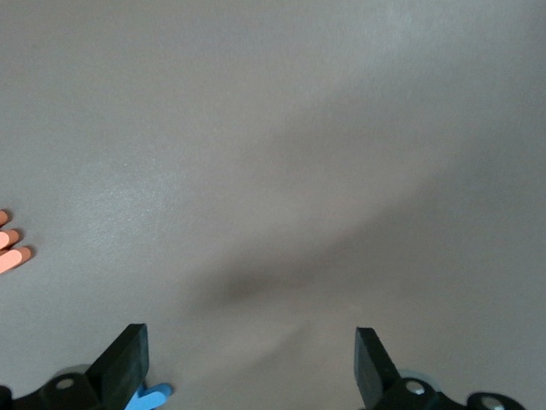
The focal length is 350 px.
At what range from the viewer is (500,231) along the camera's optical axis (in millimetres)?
194

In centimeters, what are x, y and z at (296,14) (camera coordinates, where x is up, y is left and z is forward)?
(9.8, -1.2, 18.3)

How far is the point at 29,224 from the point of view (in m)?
0.195

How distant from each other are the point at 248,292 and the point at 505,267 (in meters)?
0.145

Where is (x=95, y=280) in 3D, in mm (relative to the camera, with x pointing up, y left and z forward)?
(-43, 101, 199)

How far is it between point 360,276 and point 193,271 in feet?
0.309

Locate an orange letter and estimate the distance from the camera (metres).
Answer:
(3, 244), 0.189 metres

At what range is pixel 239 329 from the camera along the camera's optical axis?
20.1 cm

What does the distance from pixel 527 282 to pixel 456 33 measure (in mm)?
143

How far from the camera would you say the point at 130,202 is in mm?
194

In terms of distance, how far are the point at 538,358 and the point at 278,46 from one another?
23.0 centimetres

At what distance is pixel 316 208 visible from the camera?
193 millimetres

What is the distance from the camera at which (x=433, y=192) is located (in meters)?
0.192

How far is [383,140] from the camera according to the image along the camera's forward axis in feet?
0.621

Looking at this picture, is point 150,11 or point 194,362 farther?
point 194,362

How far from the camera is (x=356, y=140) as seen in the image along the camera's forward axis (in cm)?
18.9
